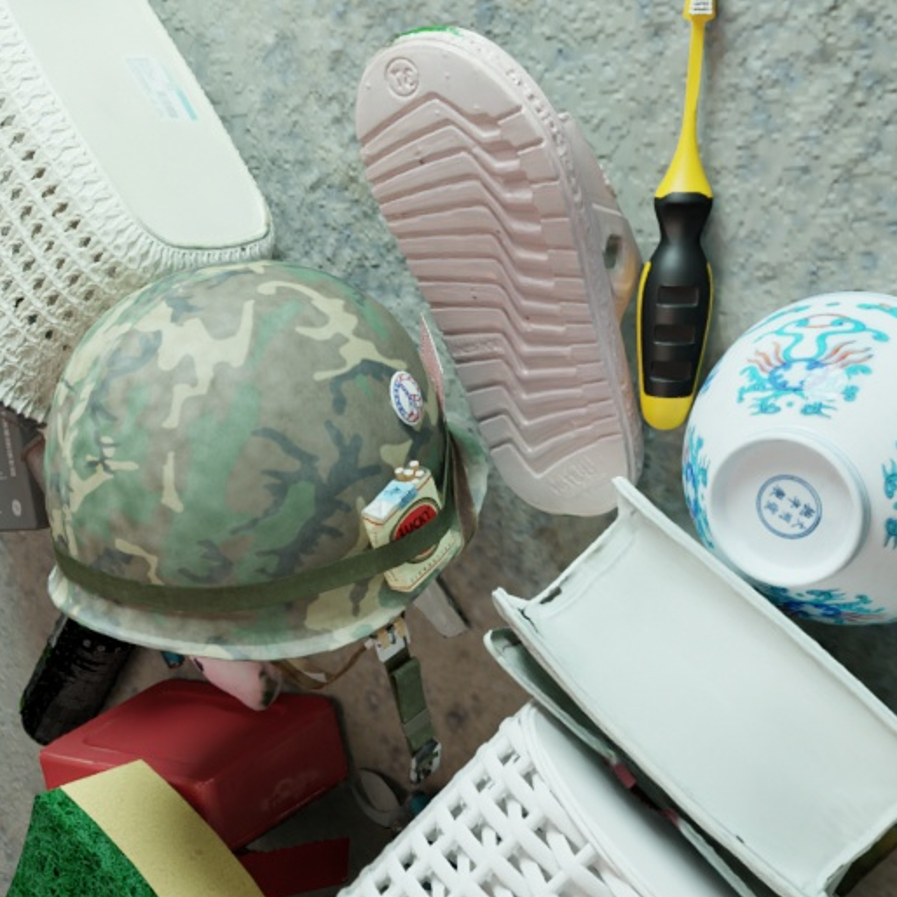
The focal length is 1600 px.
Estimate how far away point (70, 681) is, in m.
1.04
